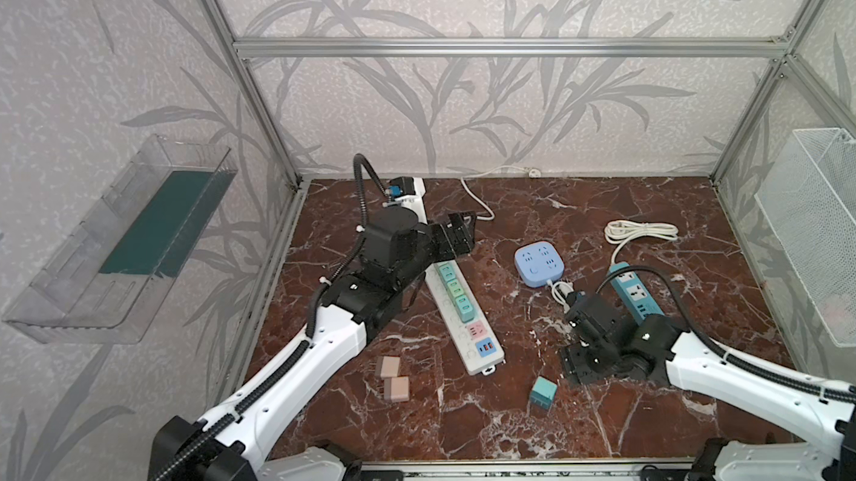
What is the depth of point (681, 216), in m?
1.17
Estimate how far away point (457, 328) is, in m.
0.93
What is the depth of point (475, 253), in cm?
108.6
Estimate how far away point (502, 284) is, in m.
1.03
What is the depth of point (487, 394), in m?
0.87
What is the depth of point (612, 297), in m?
1.01
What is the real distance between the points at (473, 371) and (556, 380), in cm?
16.6
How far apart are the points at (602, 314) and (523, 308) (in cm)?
36.7
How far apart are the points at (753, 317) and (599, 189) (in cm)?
47.9
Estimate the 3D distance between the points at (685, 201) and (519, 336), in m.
0.60
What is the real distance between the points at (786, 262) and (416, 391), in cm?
75.2
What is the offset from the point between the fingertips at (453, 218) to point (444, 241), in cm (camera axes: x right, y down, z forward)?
-0.6, 3.4, -10.1
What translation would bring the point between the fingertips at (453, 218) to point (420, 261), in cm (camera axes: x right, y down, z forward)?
-3.8, 6.2, -13.2
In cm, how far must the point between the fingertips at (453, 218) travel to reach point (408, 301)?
17.1
